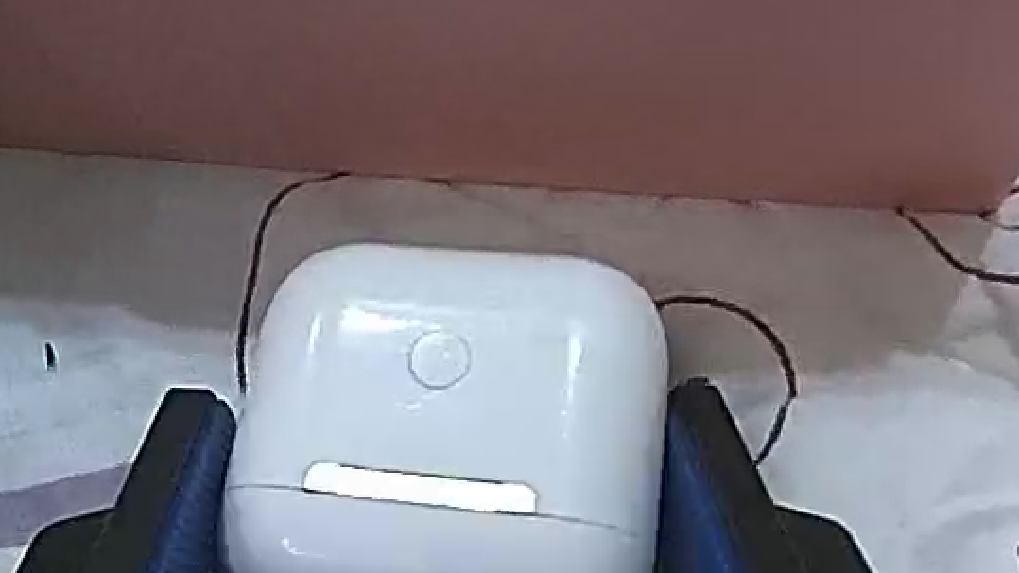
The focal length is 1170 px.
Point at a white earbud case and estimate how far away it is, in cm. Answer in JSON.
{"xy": [445, 451], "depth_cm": 10.4}
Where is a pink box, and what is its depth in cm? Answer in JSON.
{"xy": [229, 46], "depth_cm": 12.7}
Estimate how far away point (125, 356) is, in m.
0.134
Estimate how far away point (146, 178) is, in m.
0.148
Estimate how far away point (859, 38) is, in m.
0.110
